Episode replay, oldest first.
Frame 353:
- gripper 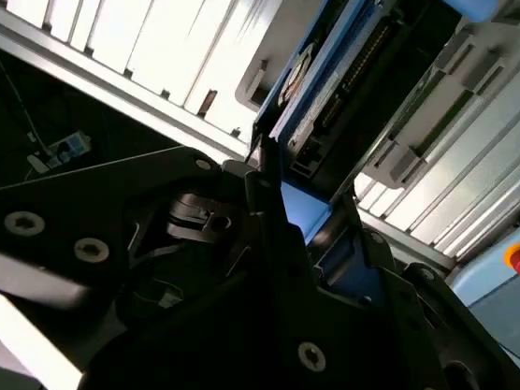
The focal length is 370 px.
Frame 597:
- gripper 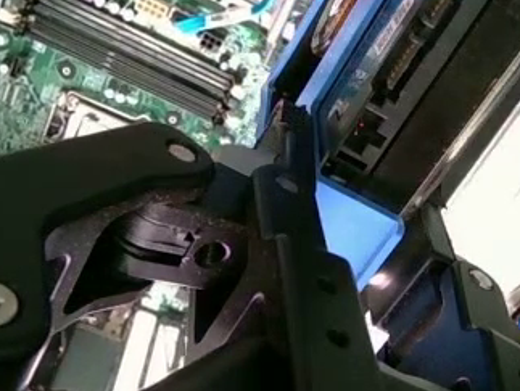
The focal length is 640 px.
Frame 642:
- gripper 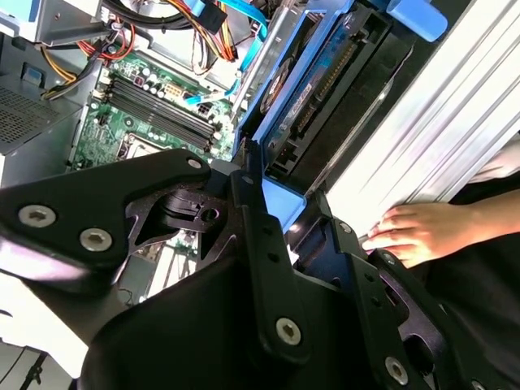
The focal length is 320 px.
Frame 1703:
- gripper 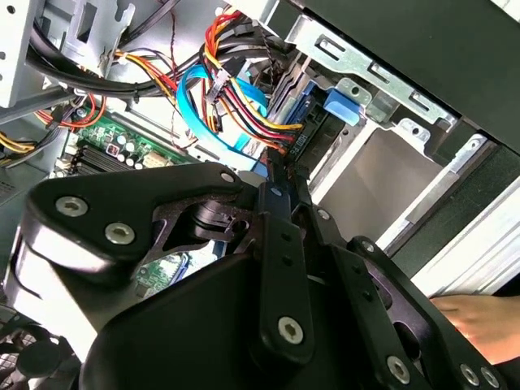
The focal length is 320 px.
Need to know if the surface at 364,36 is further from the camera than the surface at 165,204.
yep
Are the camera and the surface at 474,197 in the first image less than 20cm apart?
nope
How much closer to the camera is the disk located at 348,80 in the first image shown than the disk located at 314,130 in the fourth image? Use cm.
2.9cm
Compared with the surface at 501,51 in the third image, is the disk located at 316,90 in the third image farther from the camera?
nope
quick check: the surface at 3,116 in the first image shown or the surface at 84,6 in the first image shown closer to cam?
the surface at 84,6 in the first image shown
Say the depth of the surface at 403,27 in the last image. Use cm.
12.1cm
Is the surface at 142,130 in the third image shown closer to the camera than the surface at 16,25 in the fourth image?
nope
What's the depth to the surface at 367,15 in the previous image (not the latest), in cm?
11.5cm
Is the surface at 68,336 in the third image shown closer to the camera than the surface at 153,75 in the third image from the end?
yep
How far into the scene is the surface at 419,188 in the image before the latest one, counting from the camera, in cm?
49.0cm
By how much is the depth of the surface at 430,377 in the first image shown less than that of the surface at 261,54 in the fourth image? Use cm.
15.1cm
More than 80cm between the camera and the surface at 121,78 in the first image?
nope
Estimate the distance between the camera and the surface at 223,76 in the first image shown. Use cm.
36.3cm
